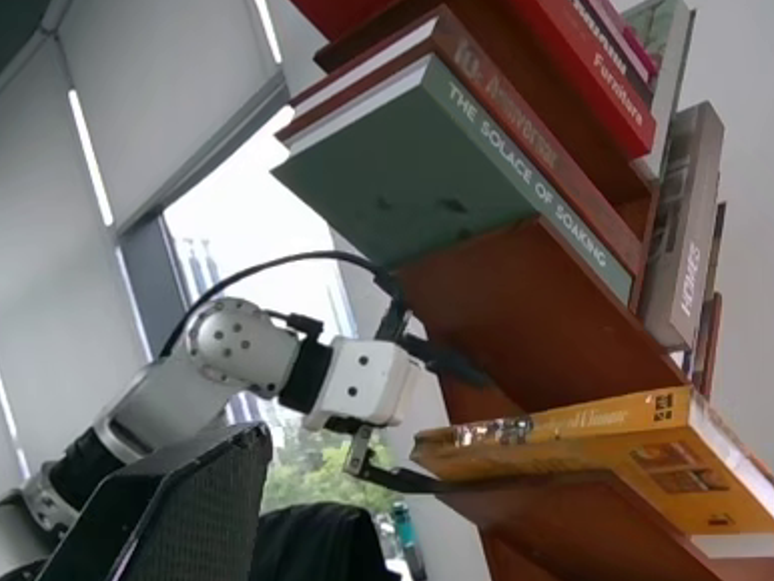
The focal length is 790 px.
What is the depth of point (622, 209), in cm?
63.8
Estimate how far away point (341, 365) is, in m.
0.514
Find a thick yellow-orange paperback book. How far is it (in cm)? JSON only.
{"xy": [614, 445], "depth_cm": 47.9}
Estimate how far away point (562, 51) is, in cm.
56.3
